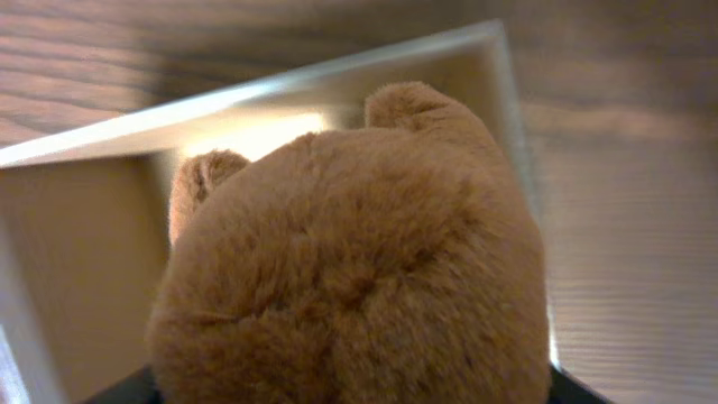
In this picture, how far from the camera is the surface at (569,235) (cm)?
I'd estimate 20.8cm.
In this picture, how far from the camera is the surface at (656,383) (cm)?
I'd estimate 21.9cm.
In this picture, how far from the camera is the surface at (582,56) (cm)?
I'd estimate 19.1cm.
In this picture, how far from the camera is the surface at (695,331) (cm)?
I'd estimate 21.1cm.
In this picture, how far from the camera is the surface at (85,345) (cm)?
I'd estimate 16.0cm.
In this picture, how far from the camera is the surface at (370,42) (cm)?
I'd estimate 19.8cm.
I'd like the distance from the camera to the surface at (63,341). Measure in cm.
It's about 15.3cm away.
